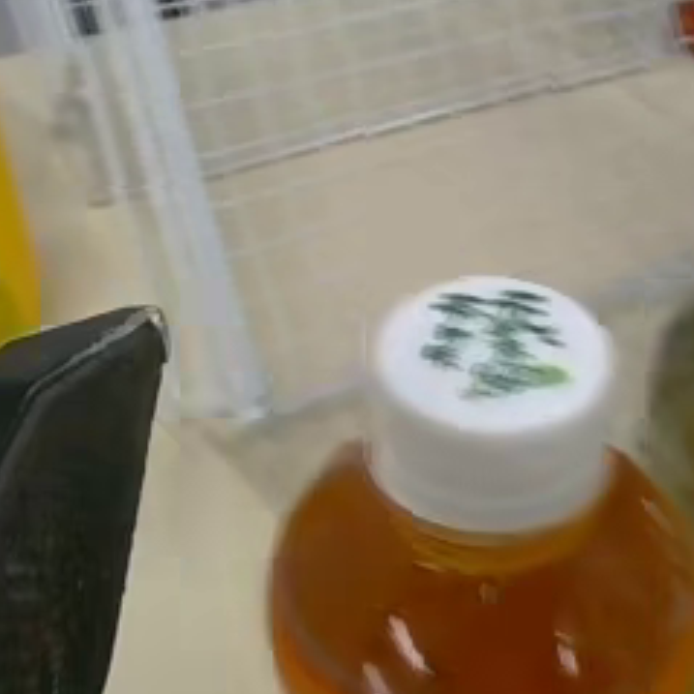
Question: Jaw opening for the white cap at <495, 370>? (Unit: millimeters)
Answer: 27 mm

